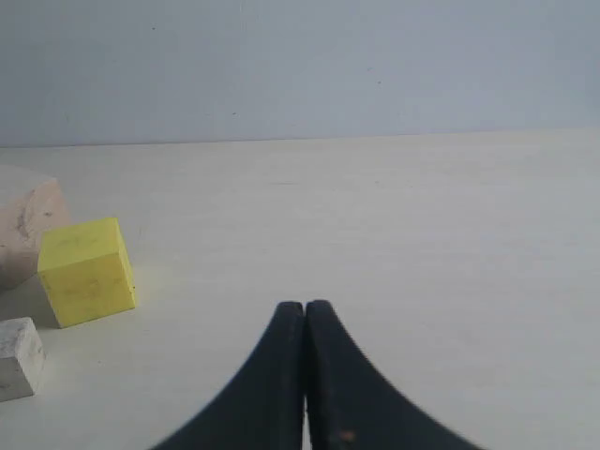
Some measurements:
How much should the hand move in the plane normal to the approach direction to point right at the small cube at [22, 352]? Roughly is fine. Move 187 millimetres to the left and 130 millimetres down to align with the small cube at [22, 352].
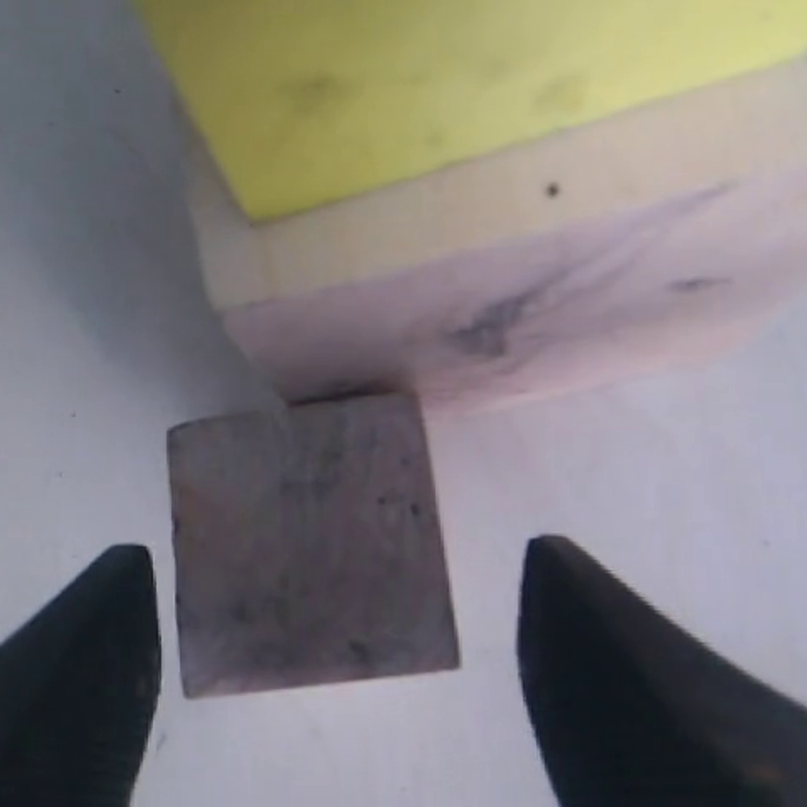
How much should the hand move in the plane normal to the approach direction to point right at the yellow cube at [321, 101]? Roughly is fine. Move 2 millimetres to the left and 70 millimetres up to align with the yellow cube at [321, 101].
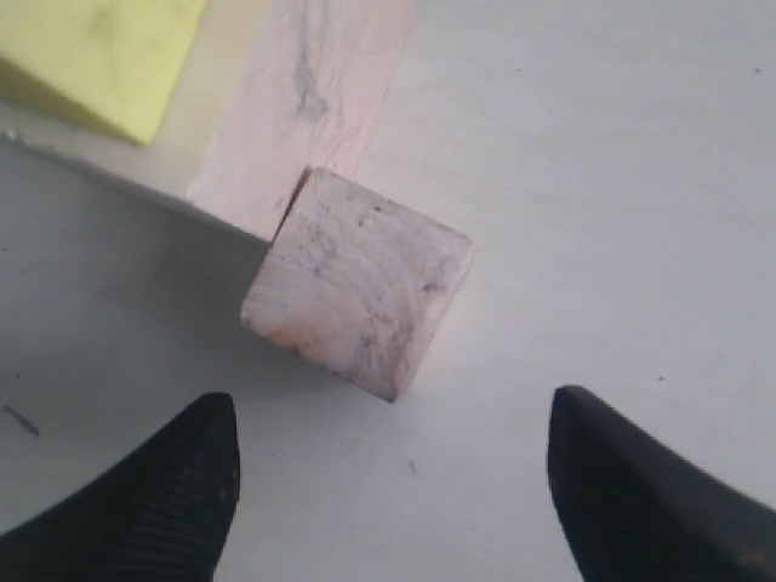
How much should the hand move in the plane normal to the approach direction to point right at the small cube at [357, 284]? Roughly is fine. Move 7 millimetres to the left and 26 millimetres up to align with the small cube at [357, 284].
